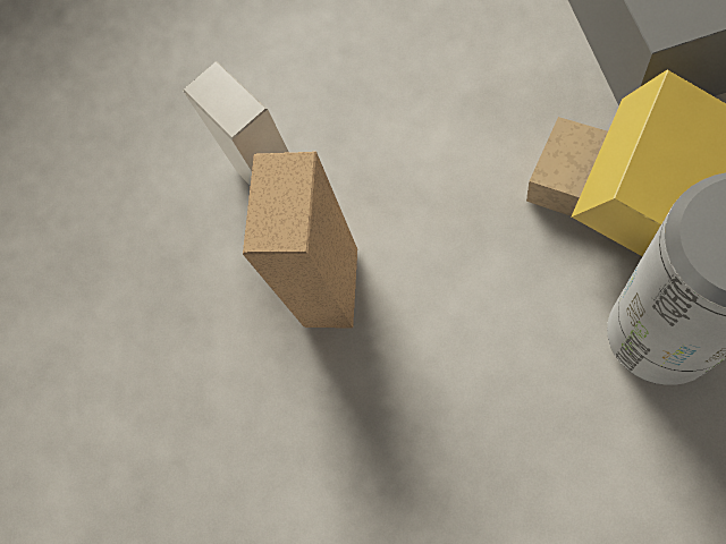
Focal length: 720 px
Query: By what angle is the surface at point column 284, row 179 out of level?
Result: roughly 0 deg
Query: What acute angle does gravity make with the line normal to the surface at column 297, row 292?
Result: roughly 90 deg
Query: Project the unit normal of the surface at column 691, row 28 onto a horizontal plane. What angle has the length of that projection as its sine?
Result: roughly 0 deg
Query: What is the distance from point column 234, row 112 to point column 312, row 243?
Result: roughly 3.7 inches
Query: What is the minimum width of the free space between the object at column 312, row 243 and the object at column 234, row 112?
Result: roughly 1.2 inches
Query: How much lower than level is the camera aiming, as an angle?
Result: roughly 69 deg
